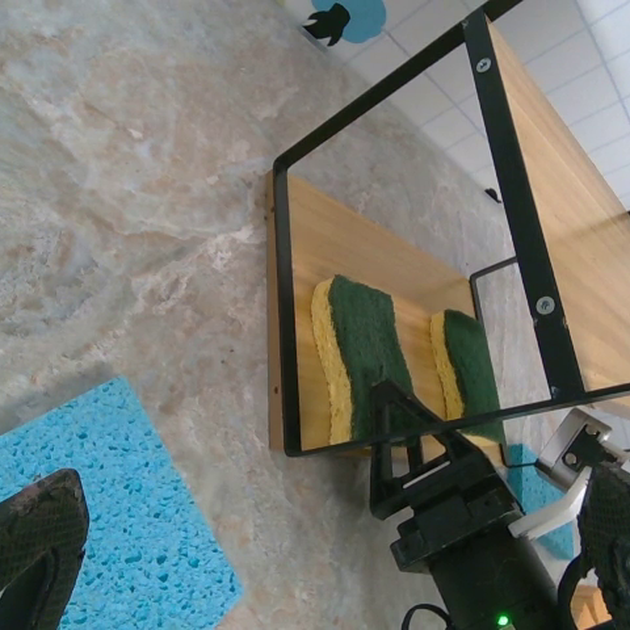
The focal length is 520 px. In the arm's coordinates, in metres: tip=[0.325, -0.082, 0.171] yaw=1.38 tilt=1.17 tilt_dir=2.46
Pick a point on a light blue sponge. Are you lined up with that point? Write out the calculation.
Light blue sponge: pixel (158, 571)
Going straight down, the gripper lands at: (12, 536)
Gap right in the image ≈ 0.055 m
Gap up in the image ≈ -0.012 m
Image right, in the arm's axes = (cos(yaw), sin(yaw)) = (cos(1.38), sin(1.38)) = (0.190, 0.982)
Image up, in the arm's axes = (-sin(yaw), cos(yaw)) = (-0.982, 0.190)
Move = gap right × image right + gap up × image up = 0.055 × (0.190, 0.982) + (-0.012) × (-0.982, 0.190) = (0.022, 0.052) m
Target = tip + move = (0.325, -0.082) + (0.022, 0.052) = (0.347, -0.030) m
Distance to move = √(0.022² + 0.052²) = 0.056 m
Lined up (within 0.02 m)? 0.056 ≥ 0.02, so no
